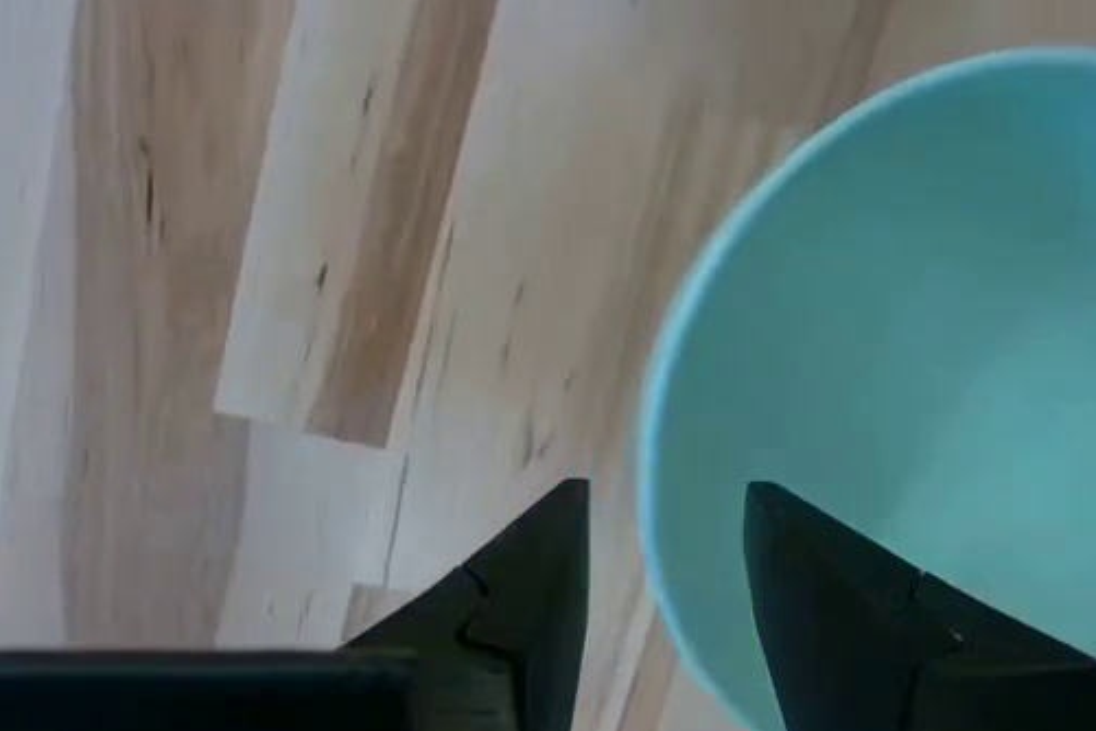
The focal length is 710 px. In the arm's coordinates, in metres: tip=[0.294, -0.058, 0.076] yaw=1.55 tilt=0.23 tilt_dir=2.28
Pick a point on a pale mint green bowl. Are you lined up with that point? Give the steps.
Pale mint green bowl: pixel (987, 333)
Going straight down, the gripper lands at: (595, 395)
Error right in the image ≈ 0.110 m
Error up in the image ≈ 0.017 m
Image right, in the arm's axes = (cos(yaw), sin(yaw)) = (cos(1.55), sin(1.55)) = (0.021, 1.000)
Image up, in the arm's axes = (-sin(yaw), cos(yaw)) = (-1.000, 0.021)
Move = error right × image right + error up × image up = 0.110 × (0.021, 1.000) + 0.017 × (-1.000, 0.021) = (-0.015, 0.110) m
Goal = tip + move = (0.294, -0.058) + (-0.015, 0.110) = (0.279, 0.052) m
Length of the move = √((-0.015)² + 0.110²) = 0.111 m
Lined up (within 0.02 m)? 0.111 ≥ 0.02, so no
